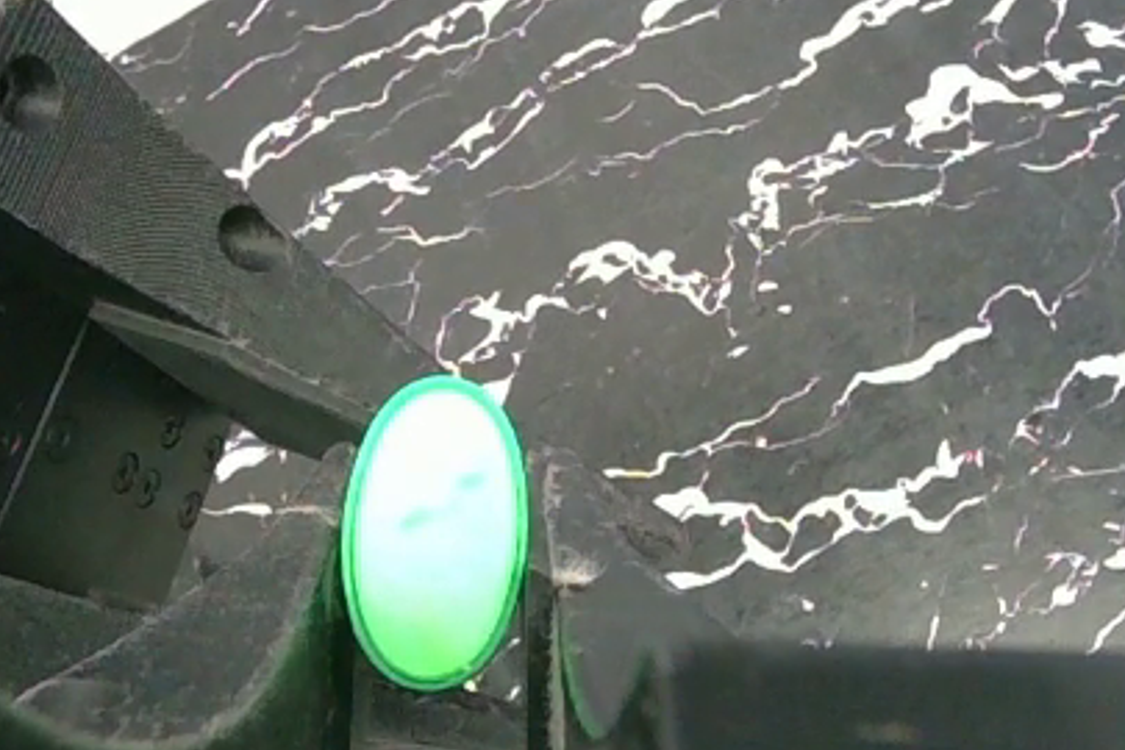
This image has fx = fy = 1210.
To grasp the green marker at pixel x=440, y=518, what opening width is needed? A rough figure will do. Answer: 16 millimeters
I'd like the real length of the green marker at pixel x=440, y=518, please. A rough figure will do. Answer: 26 millimeters
